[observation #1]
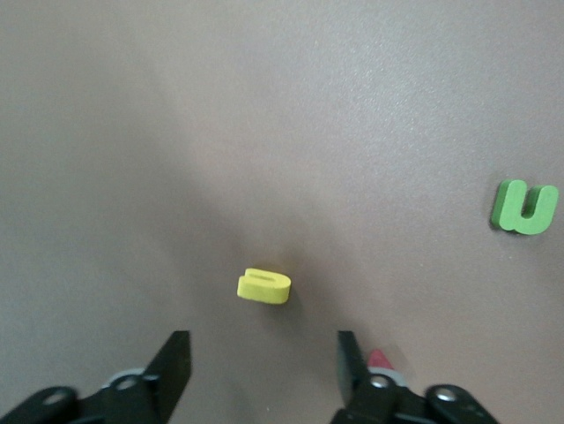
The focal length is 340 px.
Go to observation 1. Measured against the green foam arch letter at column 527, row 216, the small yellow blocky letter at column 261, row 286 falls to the left in the image.
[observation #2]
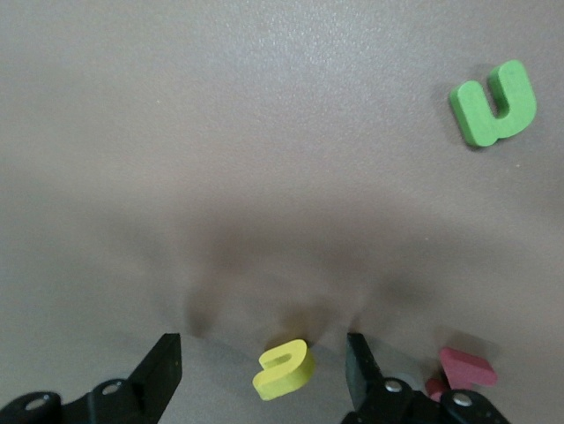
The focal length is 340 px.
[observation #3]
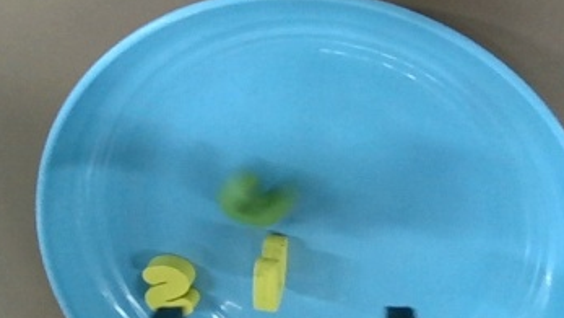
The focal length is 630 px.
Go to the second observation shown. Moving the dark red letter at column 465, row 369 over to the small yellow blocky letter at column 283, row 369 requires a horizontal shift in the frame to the left.
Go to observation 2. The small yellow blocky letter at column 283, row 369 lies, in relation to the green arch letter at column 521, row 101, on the left side of it in the image.
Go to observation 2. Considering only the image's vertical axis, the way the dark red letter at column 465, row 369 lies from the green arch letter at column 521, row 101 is down.
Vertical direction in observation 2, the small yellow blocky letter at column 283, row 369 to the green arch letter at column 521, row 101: up.
